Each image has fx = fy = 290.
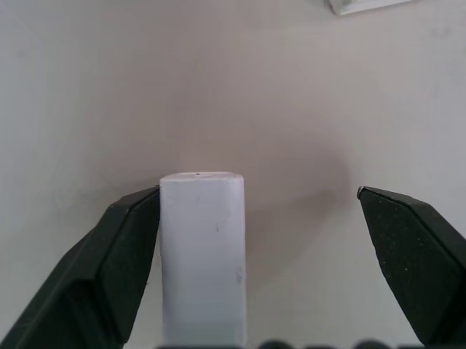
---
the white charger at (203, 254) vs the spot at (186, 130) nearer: white charger at (203, 254)
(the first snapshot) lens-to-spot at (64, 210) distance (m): 0.102
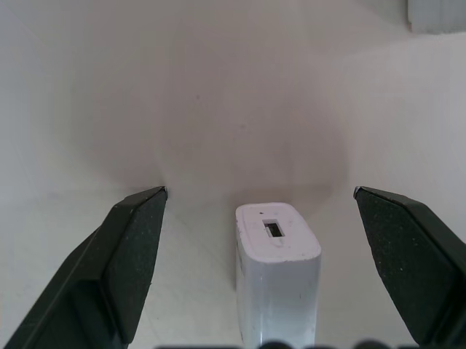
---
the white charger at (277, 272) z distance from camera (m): 0.080
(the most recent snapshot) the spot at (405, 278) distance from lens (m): 0.075
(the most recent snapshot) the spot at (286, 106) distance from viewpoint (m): 0.099
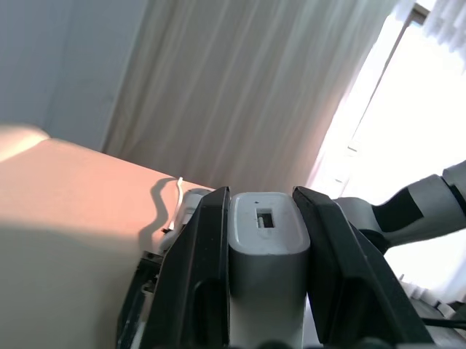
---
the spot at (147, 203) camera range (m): 0.507
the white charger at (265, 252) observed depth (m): 0.070
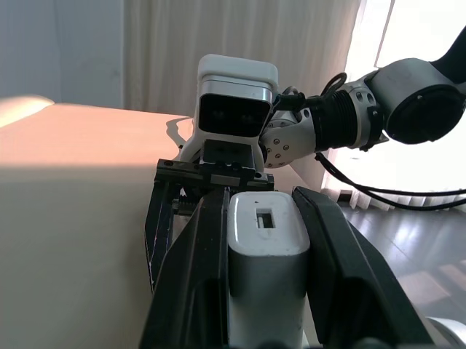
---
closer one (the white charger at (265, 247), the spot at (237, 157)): white charger at (265, 247)
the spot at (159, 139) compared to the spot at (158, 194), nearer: spot at (158, 194)
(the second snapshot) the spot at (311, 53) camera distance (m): 0.094
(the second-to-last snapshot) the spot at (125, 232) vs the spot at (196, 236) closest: spot at (196, 236)
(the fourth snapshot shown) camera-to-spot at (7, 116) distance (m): 0.436
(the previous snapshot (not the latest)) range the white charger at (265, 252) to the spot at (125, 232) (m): 0.368
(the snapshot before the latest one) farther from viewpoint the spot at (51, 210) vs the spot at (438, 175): spot at (51, 210)
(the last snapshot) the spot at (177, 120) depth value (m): 0.554
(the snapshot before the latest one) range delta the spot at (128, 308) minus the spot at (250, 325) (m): 0.139
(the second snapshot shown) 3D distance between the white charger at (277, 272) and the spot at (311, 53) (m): 0.070
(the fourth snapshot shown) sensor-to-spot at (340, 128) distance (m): 0.262
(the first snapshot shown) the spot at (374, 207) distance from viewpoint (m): 0.093
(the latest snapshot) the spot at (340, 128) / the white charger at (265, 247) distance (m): 0.220
